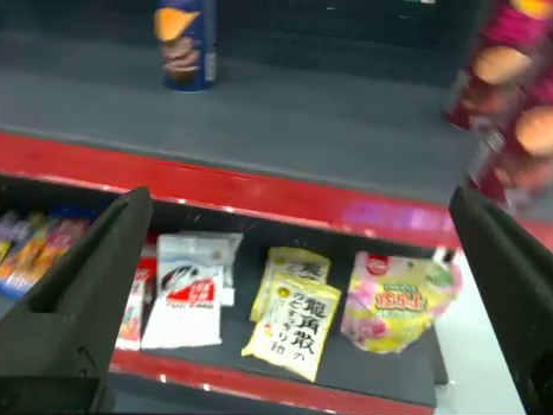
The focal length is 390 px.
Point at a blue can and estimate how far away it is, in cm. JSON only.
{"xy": [185, 42], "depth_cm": 46.6}
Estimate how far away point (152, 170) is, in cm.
38.6
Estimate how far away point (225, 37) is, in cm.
60.5
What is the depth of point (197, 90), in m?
0.51
